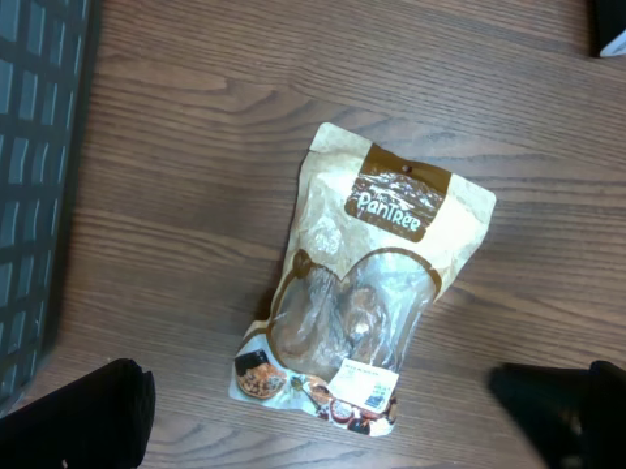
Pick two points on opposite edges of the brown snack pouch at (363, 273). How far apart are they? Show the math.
True size ≈ 21.3 cm
Edges: (308, 412), (409, 162)
Size in pixels = √((409 - 308)² + (412 - 162)²) = 270 px
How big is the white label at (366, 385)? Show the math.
True size ≈ 4.7 cm
Edges: (335, 375), (391, 394)
Size in pixels = √((391 - 335)² + (394 - 375)²) = 59 px
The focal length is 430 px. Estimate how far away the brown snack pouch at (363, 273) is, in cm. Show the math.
Distance from the camera = focal length × true size / size in pixels = 430 × 21.3 / 270 = 33.9 cm
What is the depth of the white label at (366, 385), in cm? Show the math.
Distance from the camera = focal length × true size / size in pixels = 430 × 4.7 / 59 = 34.3 cm
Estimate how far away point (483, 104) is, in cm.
34.7
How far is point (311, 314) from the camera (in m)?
0.320
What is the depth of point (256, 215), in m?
0.342
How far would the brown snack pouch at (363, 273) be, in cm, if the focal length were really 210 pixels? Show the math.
Distance from the camera = focal length × true size / size in pixels = 210 × 21.3 / 270 = 16.6 cm
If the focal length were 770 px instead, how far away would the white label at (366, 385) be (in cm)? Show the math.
Distance from the camera = focal length × true size / size in pixels = 770 × 4.7 / 59 = 61.3 cm
